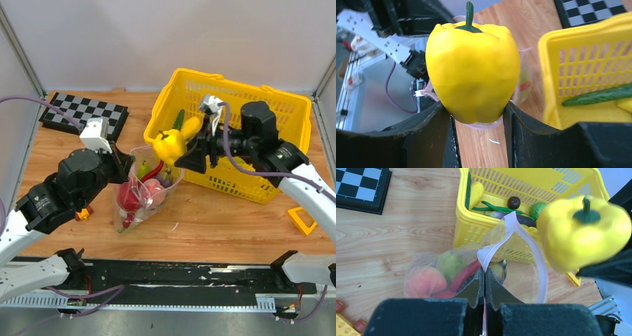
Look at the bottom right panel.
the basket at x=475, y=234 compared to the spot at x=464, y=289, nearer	spot at x=464, y=289
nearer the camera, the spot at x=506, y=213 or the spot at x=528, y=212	spot at x=506, y=213
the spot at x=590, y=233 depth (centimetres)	13.0
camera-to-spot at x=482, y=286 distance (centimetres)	10.0
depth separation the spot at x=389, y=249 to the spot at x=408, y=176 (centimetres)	9.2
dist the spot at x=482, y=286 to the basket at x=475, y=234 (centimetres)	23.6
